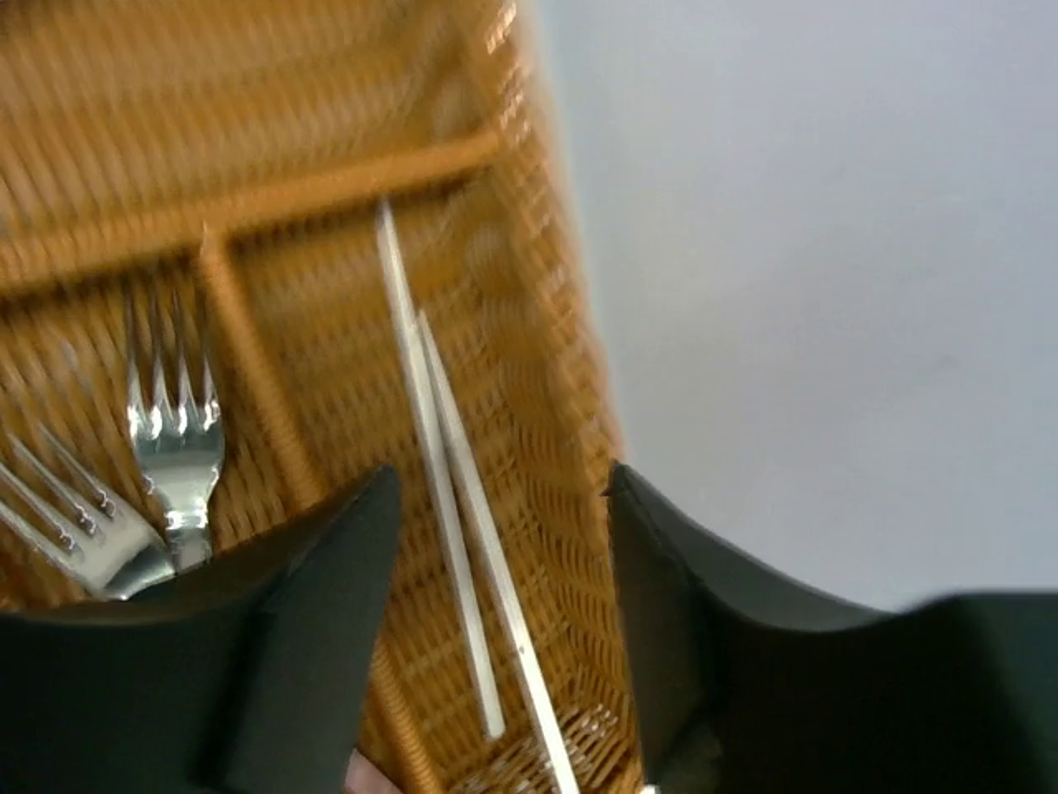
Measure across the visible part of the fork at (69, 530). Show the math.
Physical size ≈ 2.6 cm
Endpoints: (46, 557), (108, 489)
Apparent size = √((108 − 46)² + (557 − 489)²) = 92 px
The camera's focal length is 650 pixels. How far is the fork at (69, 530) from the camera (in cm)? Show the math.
Depth = focal length × physical size ÷ apparent size = 650 × 2.6 ÷ 92 = 18.4 cm
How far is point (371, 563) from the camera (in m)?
0.125
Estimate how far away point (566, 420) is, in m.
0.236
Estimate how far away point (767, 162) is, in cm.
22.4
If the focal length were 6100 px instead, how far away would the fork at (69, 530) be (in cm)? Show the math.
Depth = focal length × physical size ÷ apparent size = 6100 × 2.6 ÷ 92 = 172.4 cm
